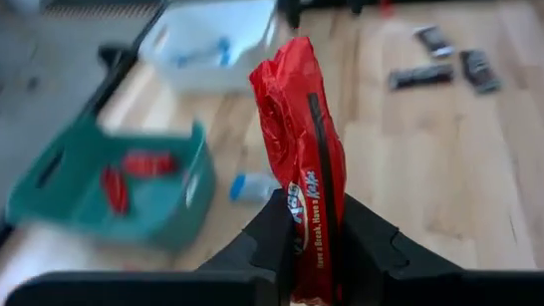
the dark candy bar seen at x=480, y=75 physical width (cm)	3.3
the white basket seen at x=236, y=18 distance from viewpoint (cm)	53.9
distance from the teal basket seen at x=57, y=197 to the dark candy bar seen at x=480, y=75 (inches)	21.6
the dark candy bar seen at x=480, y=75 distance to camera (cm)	40.8
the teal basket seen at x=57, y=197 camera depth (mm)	387
